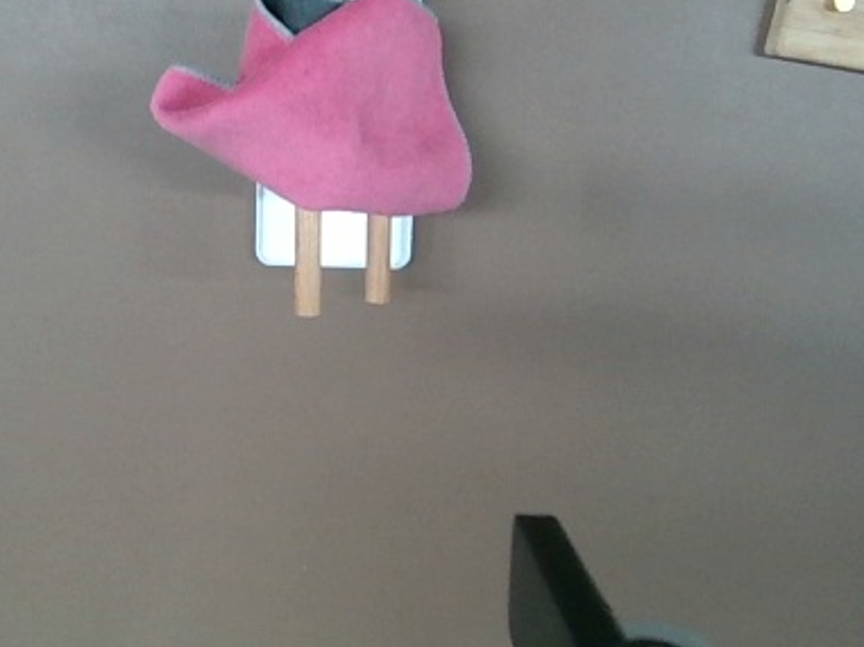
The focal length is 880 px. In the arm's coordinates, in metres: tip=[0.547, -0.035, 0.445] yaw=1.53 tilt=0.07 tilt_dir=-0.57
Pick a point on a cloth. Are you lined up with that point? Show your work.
Cloth: pixel (336, 107)
Spot straight below the gripper: (313, 256)
Offset right in the image ≈ 0.014 m
Offset up in the image ≈ 0.080 m
Image right, in the arm's axes = (cos(yaw), sin(yaw)) = (cos(1.53), sin(1.53)) = (0.041, 0.999)
Image up, in the arm's axes = (-sin(yaw), cos(yaw)) = (-0.999, 0.041)
Move = offset right × image right + offset up × image up = 0.014 × (0.041, 0.999) + 0.080 × (-0.999, 0.041) = (-0.079, 0.017) m
Goal = tip + move = (0.547, -0.035) + (-0.079, 0.017) = (0.468, -0.018) m
Length of the move = √((-0.079)² + 0.017²) = 0.081 m
Lined up (within 0.02 m)? 0.081 ≥ 0.02, so no
